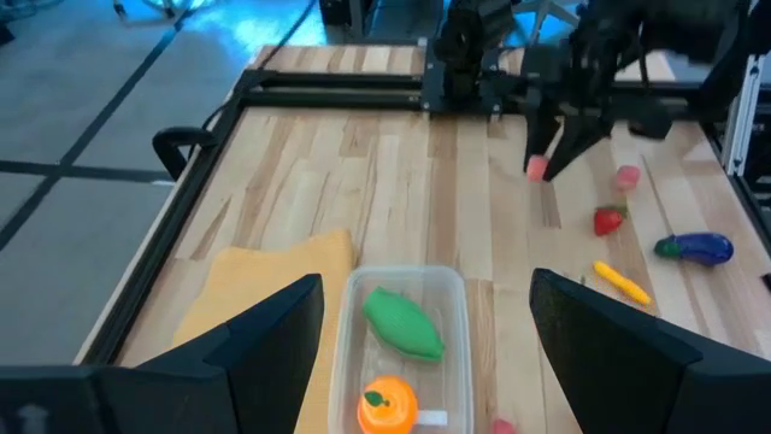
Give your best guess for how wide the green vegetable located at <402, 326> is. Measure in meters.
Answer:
Just about 0.046 m.
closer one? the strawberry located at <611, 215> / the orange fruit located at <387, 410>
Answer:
the orange fruit
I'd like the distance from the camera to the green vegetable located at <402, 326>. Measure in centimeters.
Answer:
The depth is 38.1 cm.
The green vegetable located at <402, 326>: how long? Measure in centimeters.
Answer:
That's around 9.0 cm.
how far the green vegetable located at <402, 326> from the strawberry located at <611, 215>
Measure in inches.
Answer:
The distance is about 11.3 in.
